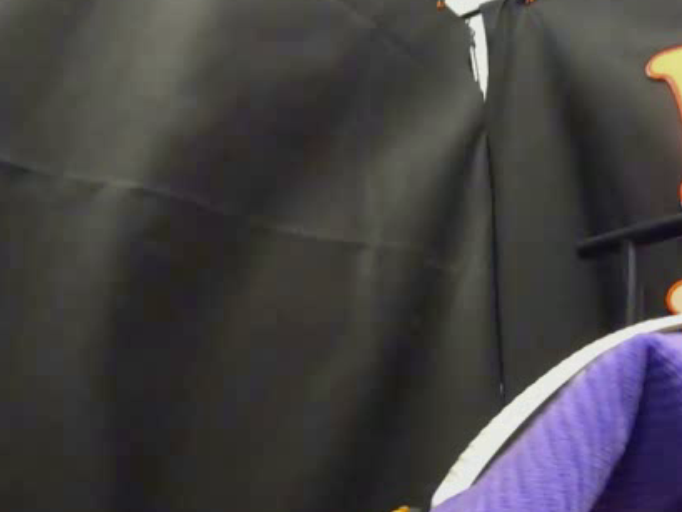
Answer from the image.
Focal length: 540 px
**Question:** Compared with pixel <361, 384>, is pixel <27, 164> closer to the camera? Answer yes or no.
**Answer:** Yes.

**Question:** Tell me the distance from the viewpoint to pixel <134, 284>. Report lengths in cm. Use a full sentence.
**Answer:** Pixel <134, 284> sits 44.6 centimeters from the camera.

**Question:** Less than 33 centimeters from the camera: is that where pixel <394, 439> is? Answer yes or no.
**Answer:** No.

**Question:** quick check: pixel <264, 467> or pixel <364, 174> closer to cam? Use a full sentence.
**Answer:** Looking at pixel <264, 467> and pixel <364, 174>, the camera sits closer to pixel <264, 467>.

